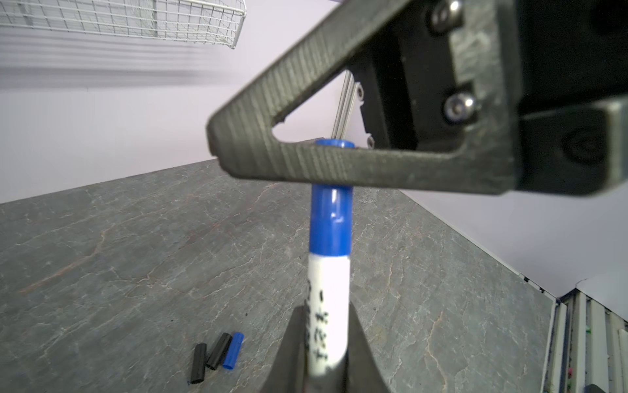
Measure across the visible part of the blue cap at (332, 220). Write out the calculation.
Actual size ≈ 1.2 cm
Endpoints: (310, 219), (351, 221)
Apparent size = √((351 - 310)² + (221 - 219)²) = 41 px
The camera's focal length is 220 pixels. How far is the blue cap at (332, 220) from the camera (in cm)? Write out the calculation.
Depth = focal length × actual size / apparent size = 220 × 1.2 / 41 = 6.4 cm
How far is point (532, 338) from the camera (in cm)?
36.6
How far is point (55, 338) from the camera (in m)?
0.25
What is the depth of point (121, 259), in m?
0.33
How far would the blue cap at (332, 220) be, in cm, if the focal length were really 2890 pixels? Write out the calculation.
Depth = focal length × actual size / apparent size = 2890 × 1.2 / 41 = 84.6 cm
